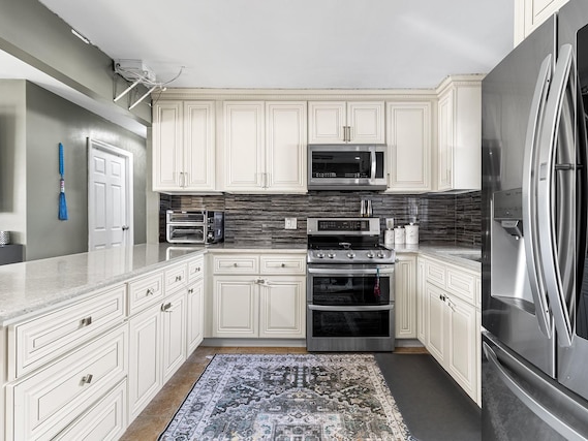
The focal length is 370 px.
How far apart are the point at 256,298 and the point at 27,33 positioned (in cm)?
235

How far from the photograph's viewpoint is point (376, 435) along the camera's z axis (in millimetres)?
1959

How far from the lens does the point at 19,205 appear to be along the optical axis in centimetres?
316

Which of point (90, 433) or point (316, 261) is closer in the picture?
point (90, 433)

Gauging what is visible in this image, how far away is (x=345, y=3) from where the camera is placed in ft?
6.83

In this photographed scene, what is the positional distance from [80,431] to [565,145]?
5.87 ft

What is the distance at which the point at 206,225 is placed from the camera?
135 inches

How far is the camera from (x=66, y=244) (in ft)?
12.0

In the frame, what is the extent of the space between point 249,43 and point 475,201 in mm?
2330

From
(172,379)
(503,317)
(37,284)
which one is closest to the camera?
(503,317)

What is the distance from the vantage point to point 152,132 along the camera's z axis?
3.52 metres

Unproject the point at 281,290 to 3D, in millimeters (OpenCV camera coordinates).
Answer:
(-106, 612, 3254)

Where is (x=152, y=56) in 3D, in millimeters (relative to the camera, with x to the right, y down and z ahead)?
(-1039, -1208, 2775)

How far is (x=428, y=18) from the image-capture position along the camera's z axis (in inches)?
87.6

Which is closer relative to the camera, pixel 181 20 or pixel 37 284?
pixel 37 284

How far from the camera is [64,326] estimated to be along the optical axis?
4.32ft

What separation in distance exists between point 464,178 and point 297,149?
1.48 m

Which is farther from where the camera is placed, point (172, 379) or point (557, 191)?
point (172, 379)

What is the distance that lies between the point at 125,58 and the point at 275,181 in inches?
60.0

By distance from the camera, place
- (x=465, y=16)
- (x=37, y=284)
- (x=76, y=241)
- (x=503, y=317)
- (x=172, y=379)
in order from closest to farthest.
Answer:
(x=503, y=317)
(x=37, y=284)
(x=465, y=16)
(x=172, y=379)
(x=76, y=241)

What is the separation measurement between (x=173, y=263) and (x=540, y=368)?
6.64 feet

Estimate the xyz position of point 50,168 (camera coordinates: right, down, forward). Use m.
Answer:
(-2.21, -0.47, 3.45)

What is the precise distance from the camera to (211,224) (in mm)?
3508
